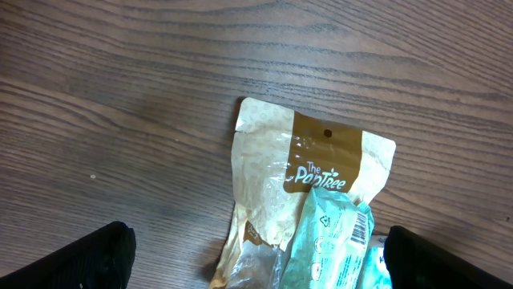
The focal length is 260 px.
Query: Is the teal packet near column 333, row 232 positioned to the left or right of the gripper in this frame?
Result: Should be right.
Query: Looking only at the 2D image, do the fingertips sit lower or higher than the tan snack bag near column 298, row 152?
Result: In the 2D image, the fingertips appear lower than the tan snack bag near column 298, row 152.
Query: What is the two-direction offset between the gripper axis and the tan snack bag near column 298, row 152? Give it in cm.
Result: You'd move 3.2 cm to the right and 2.1 cm down.
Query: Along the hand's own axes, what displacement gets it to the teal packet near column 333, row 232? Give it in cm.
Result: Using the gripper's own axes, the move from the fingertips to the teal packet near column 333, row 232 is 6.0 cm to the right, 7.6 cm down and 8.0 cm forward.
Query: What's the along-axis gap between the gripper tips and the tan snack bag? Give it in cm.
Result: 10.7 cm forward.
